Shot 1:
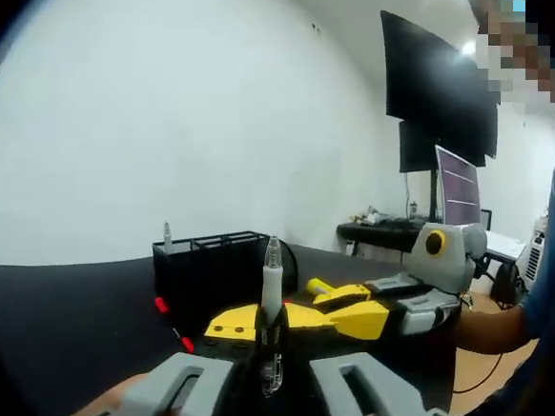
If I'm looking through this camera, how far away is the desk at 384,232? Roughly 1137mm from the viewpoint.
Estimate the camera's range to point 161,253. Somewhere near 245mm.
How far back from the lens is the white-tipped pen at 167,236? It's about 235mm away.
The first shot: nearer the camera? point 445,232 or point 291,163 Point 445,232 is in front.
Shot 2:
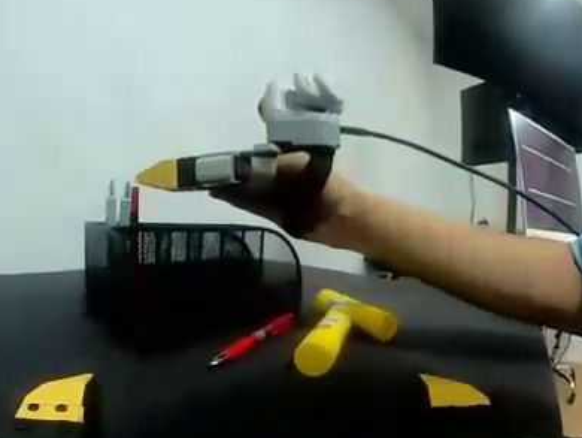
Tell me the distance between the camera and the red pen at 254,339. It's roughly 255mm from the lens.
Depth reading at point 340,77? Around 1139mm.
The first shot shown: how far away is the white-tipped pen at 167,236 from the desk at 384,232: They're about 1224mm apart.
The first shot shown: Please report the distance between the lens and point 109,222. Approximately 402mm.
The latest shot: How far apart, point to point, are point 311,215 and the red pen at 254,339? 117mm
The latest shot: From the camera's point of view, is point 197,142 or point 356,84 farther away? Point 356,84.
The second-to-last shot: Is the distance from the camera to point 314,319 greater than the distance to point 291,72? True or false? false
